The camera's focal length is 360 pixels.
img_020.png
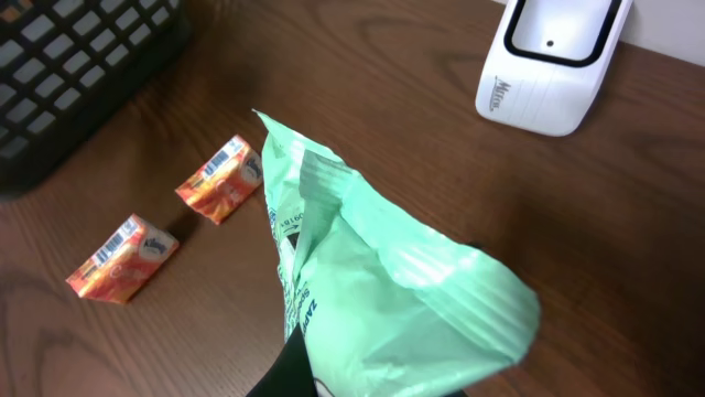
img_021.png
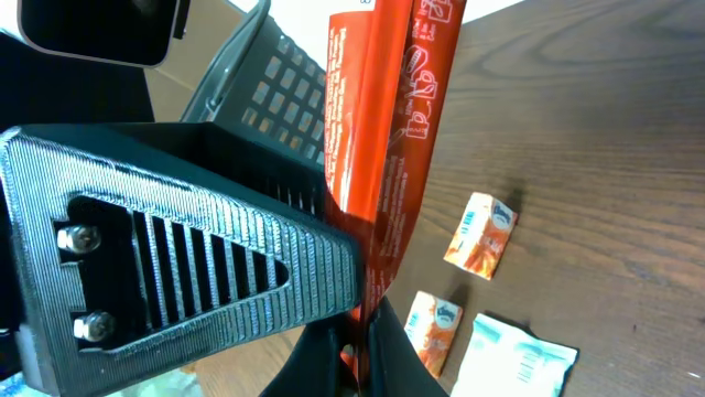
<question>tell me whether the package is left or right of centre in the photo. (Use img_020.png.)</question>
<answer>left</answer>
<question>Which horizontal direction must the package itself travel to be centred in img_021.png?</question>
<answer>left</answer>
